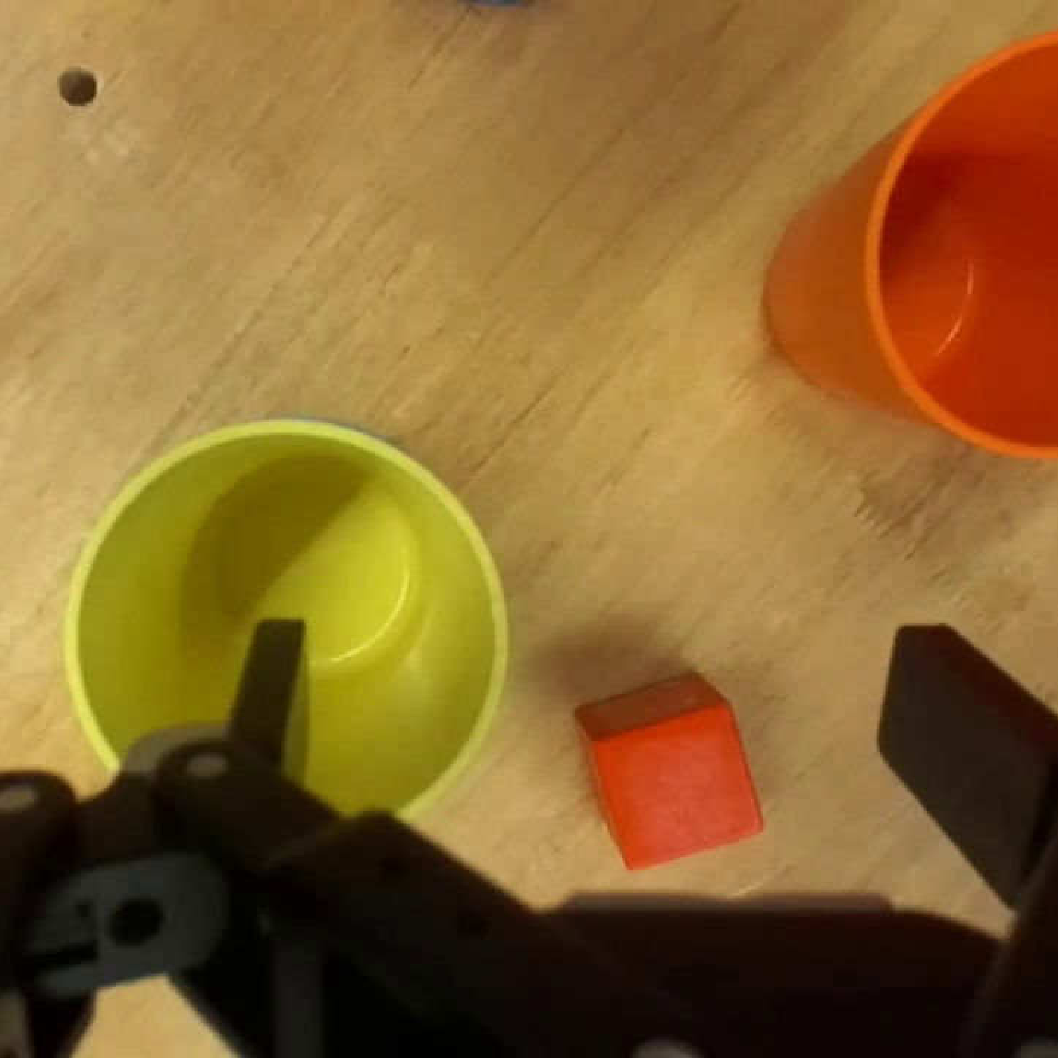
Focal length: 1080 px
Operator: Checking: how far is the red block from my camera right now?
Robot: about 267 mm
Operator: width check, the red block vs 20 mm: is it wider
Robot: yes
